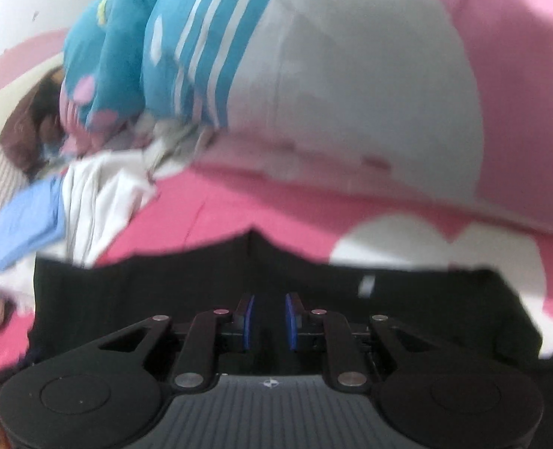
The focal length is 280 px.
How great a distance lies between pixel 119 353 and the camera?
0.202 ft

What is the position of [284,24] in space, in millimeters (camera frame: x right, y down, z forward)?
(5, -105, 119)

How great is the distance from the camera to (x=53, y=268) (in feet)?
0.883

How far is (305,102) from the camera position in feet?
0.505

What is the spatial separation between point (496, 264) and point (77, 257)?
44.7 centimetres

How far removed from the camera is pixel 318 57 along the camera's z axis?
0.123 m

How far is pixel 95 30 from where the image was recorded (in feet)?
1.074

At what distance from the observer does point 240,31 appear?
14.1cm

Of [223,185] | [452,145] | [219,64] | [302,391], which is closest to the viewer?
[302,391]

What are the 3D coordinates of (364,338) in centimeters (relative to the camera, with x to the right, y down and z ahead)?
(2.8, 3.6, 8.1)

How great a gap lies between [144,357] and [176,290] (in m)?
0.180

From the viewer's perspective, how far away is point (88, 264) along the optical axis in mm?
297

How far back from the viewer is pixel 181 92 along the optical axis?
24.0 centimetres

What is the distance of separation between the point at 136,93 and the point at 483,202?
0.461 metres

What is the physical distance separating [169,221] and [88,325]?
15.3 centimetres

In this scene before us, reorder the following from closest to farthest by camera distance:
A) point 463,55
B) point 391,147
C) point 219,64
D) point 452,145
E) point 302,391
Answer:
point 302,391 → point 463,55 → point 452,145 → point 391,147 → point 219,64

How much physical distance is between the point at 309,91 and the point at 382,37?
58 mm

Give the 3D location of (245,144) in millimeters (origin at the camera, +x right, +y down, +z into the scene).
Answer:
(-35, -90, 306)

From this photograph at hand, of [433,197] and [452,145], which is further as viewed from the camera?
[433,197]

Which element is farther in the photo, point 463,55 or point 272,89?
point 272,89

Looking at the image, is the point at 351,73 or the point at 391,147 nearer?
the point at 351,73

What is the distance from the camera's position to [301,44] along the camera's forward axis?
12.3 cm

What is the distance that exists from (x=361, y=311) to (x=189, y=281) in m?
0.146
